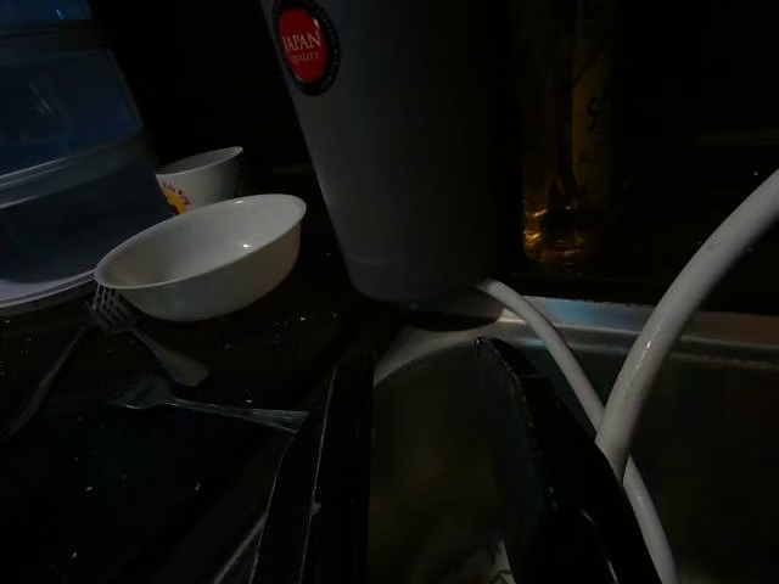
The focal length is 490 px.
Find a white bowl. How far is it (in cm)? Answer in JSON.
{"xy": [185, 256], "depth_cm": 41.1}
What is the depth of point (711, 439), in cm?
26.5
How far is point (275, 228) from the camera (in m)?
0.389
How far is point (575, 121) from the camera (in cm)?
27.5
